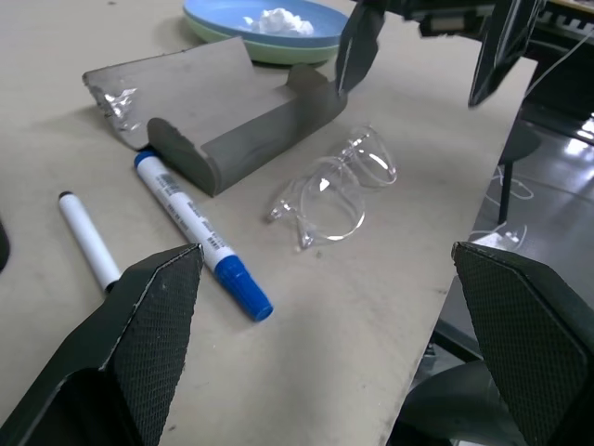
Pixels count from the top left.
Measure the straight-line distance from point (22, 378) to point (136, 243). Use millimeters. 63
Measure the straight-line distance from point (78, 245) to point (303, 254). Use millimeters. 90
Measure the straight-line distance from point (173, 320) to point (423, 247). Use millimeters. 132
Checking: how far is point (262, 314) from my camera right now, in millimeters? 127
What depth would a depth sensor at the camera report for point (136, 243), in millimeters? 149
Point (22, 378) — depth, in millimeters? 95
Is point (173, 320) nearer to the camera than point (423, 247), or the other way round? point (173, 320)
